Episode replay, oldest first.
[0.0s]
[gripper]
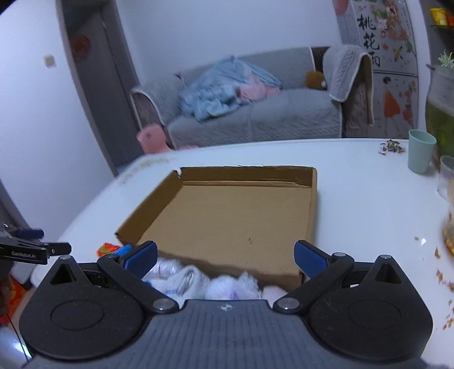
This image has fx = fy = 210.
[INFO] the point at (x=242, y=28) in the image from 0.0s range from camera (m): 1.4
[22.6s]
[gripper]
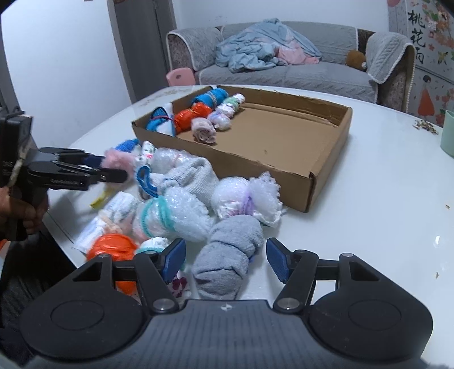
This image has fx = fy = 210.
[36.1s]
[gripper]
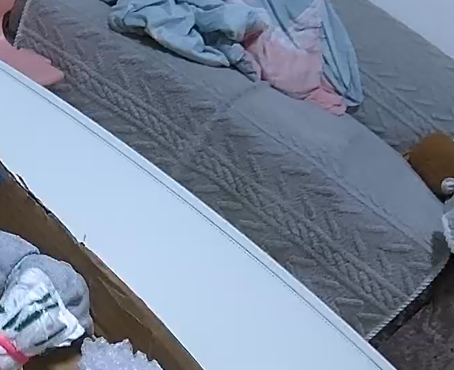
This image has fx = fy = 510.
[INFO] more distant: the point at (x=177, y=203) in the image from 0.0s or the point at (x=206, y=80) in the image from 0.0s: point at (x=206, y=80) in the image from 0.0s
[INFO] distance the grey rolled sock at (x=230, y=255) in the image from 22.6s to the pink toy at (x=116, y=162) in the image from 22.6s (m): 0.2
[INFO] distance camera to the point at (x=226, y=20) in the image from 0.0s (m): 1.4
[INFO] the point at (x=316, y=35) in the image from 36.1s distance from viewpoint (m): 1.5
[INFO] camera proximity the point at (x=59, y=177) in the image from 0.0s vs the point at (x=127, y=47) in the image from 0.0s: point at (x=59, y=177) in the image from 0.0s
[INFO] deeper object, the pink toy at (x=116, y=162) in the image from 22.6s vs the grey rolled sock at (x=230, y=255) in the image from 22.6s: pink toy
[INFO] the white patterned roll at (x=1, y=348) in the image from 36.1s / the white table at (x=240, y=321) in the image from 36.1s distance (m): 0.2
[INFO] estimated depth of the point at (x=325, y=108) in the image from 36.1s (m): 1.4
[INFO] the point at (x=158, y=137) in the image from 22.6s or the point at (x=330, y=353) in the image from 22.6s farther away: point at (x=158, y=137) in the image from 22.6s
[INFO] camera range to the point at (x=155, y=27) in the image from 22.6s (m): 1.6
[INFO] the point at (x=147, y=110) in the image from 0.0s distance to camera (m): 1.4
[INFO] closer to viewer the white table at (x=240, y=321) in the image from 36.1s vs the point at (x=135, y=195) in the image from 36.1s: white table at (x=240, y=321) in the image from 36.1s
